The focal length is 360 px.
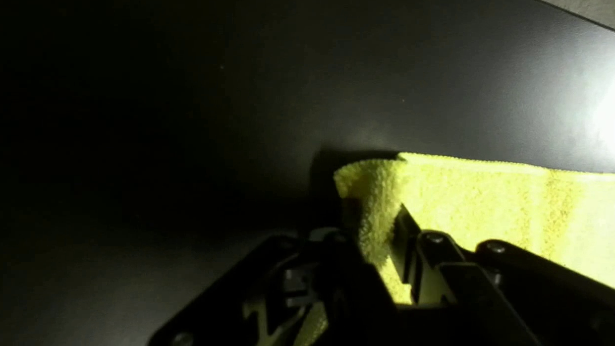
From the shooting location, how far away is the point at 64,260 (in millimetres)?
131

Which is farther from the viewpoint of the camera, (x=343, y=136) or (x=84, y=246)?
(x=343, y=136)

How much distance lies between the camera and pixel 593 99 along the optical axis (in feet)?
0.77

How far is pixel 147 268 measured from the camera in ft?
0.47

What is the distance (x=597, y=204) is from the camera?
0.804ft

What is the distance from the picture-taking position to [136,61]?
13.1 cm

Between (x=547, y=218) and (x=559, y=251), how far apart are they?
27 millimetres

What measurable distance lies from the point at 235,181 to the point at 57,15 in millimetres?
83

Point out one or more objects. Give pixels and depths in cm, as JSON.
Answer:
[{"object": "cloth", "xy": [473, 195], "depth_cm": 20.1}]

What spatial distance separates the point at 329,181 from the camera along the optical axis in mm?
169

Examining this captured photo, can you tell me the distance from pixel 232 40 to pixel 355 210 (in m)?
0.09

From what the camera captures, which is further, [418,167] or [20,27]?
[418,167]

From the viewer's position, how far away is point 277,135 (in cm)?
15.6

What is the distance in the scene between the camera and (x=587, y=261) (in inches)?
9.85

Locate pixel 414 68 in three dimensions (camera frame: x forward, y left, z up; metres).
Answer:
(0.178, -0.052, 0.051)

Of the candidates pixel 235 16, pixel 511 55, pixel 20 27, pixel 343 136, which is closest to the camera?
pixel 20 27

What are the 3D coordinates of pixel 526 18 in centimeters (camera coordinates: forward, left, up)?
(20.2, -12.2, 8.6)
